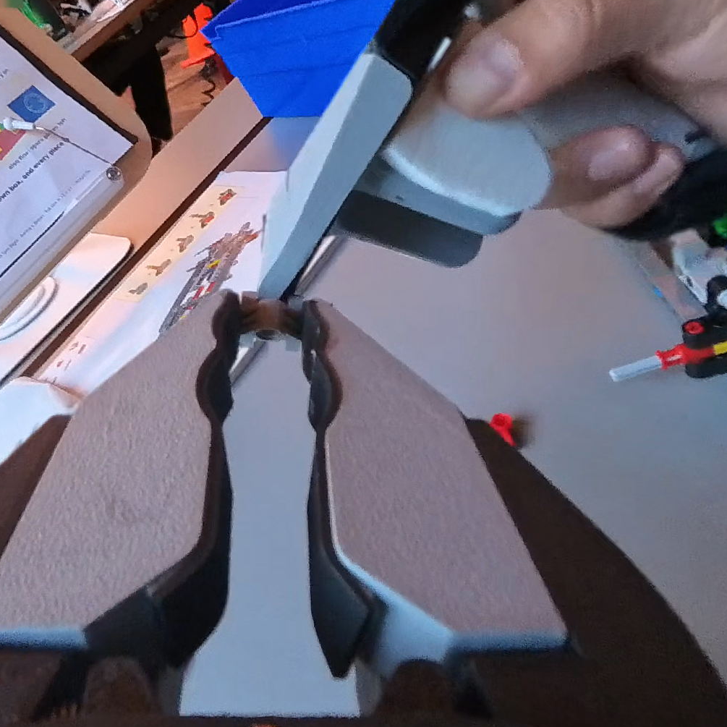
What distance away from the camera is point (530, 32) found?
0.151m

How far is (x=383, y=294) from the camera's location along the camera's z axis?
0.337 metres

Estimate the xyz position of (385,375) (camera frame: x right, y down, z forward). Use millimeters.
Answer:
(3, 2, 106)

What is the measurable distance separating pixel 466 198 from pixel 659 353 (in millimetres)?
113

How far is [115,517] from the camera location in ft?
0.240

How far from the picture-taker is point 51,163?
438 mm

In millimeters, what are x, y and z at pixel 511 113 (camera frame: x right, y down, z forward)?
(38, -67, 163)

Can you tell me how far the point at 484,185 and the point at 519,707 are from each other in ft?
0.411

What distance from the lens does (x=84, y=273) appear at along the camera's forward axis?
0.524m

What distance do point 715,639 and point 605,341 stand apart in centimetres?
11.7

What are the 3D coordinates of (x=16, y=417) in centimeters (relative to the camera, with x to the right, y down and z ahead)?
(-23.9, 3.7, 36.6)

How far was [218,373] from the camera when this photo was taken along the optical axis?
4.13 inches

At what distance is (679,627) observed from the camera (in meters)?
0.071

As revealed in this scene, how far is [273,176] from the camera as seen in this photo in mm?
489

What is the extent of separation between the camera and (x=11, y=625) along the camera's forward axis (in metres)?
0.059
